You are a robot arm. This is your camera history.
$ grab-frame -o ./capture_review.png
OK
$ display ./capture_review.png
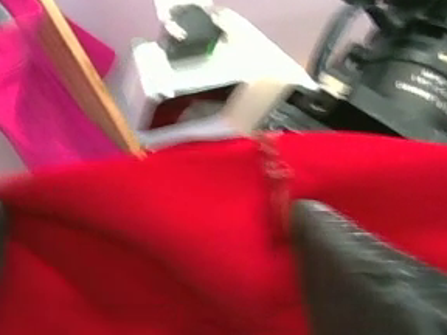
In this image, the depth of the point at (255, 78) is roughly 9.5 inches.
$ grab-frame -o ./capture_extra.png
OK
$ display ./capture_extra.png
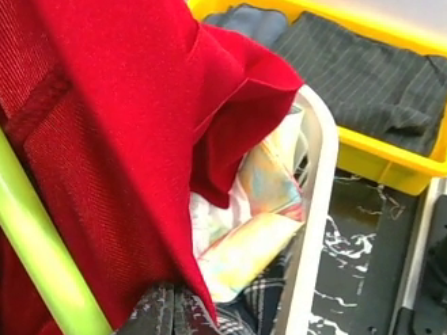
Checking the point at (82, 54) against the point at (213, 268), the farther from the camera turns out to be the point at (213, 268).
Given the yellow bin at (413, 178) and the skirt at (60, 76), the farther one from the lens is the yellow bin.
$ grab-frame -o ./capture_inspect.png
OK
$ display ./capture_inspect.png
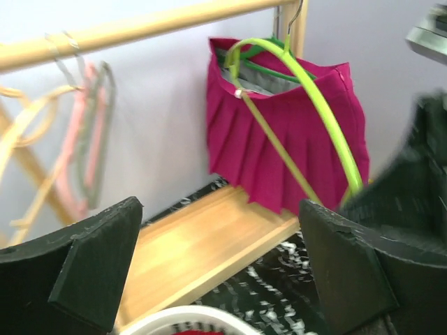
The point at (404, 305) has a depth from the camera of 2.6 inches.
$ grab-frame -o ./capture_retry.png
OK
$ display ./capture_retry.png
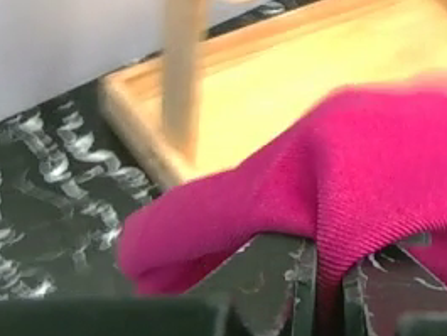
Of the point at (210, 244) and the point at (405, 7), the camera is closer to the point at (210, 244).
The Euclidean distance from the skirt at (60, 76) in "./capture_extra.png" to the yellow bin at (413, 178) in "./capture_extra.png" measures 21.3 inches.
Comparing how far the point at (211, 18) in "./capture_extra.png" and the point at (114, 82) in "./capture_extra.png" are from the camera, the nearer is the point at (114, 82) in "./capture_extra.png".
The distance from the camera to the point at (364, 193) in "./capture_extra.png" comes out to 24.8 inches.
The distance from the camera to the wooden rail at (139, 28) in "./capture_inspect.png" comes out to 14.9 inches.
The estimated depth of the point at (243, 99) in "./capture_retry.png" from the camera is 32.6 inches.
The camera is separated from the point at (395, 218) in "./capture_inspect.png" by 8.0 inches.
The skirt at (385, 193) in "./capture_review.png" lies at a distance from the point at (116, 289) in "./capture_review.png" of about 3.0 inches.
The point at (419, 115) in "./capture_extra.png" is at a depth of 23.9 inches.
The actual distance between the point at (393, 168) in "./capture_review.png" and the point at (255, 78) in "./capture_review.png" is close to 3.5 inches.
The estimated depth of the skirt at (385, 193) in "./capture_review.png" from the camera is 6.7 inches.
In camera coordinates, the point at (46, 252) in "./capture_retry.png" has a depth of 26.9 inches.
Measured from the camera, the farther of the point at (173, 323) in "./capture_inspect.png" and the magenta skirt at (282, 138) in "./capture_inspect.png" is the magenta skirt at (282, 138) in "./capture_inspect.png".
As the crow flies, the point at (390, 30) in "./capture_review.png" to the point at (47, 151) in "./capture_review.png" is 13.9 inches.
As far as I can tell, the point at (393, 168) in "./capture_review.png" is 6.6 inches from the camera.
